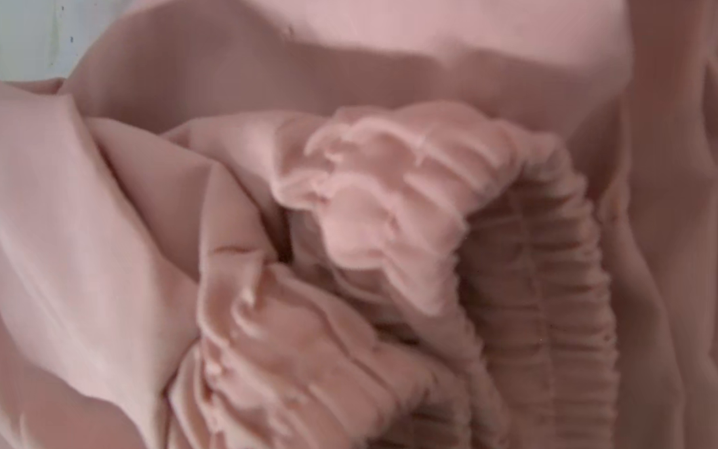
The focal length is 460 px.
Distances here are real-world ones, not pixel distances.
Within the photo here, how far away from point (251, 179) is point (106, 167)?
0.040 meters

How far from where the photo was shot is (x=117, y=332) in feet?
0.321

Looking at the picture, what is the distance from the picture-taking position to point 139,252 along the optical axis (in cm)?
9.4

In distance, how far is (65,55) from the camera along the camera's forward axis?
273 mm

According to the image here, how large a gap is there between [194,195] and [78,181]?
0.104 ft

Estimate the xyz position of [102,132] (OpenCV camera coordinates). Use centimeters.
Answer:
(-5.7, -1.9, 10.8)

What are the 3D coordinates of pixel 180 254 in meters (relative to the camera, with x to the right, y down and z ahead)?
(-0.036, 0.006, 0.094)

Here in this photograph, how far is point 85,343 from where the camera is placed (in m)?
0.106

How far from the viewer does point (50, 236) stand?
113 mm

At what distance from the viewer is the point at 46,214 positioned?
11.3cm

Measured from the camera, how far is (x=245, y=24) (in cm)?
10.9

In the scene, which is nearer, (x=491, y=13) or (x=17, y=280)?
(x=491, y=13)

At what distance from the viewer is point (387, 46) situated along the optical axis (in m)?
0.085

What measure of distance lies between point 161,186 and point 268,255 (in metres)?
0.032

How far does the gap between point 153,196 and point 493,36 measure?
7.3 cm

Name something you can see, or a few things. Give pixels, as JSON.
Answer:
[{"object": "gathered waistband", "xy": [445, 276]}]
